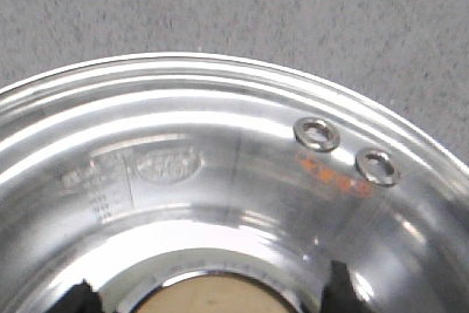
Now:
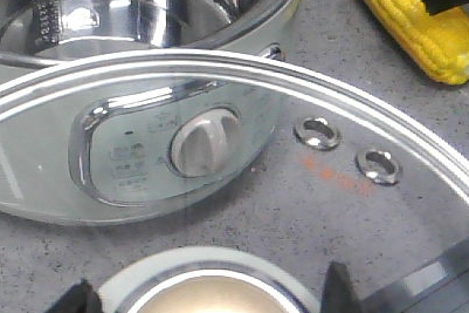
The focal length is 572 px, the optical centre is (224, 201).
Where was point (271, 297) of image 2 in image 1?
moved
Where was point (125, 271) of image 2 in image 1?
moved
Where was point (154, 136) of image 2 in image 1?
out of view
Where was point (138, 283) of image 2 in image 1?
moved
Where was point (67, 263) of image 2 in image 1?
out of view
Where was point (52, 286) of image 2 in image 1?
out of view
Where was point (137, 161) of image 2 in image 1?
out of view
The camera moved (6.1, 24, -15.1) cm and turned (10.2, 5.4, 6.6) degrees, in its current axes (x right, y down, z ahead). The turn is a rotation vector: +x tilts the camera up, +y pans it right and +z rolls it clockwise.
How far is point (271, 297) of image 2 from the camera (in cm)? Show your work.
Match in image 1: it moved, so can't triangulate
Estimated depth ≈ 11.1 cm
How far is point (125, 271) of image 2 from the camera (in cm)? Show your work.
Match in image 1: it moved, so can't triangulate
Estimated depth ≈ 11.8 cm
